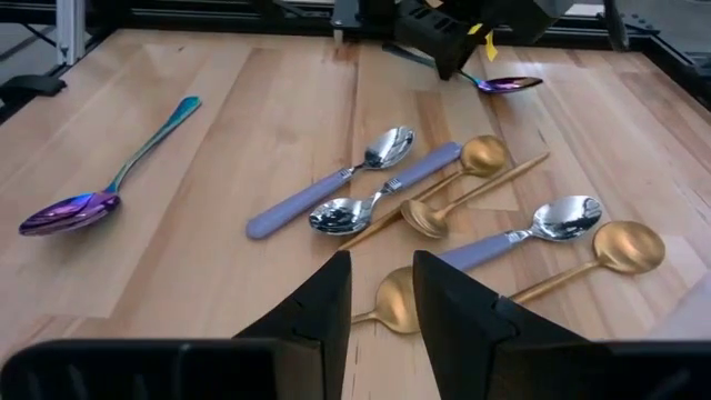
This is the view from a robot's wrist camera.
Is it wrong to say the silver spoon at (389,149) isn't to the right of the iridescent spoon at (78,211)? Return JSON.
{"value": "yes"}
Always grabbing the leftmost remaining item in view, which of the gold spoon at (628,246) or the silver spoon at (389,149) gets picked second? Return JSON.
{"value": "the gold spoon"}
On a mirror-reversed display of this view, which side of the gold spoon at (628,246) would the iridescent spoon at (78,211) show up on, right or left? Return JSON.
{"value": "right"}
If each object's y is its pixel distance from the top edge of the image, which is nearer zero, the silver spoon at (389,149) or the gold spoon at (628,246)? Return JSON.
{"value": "the silver spoon"}
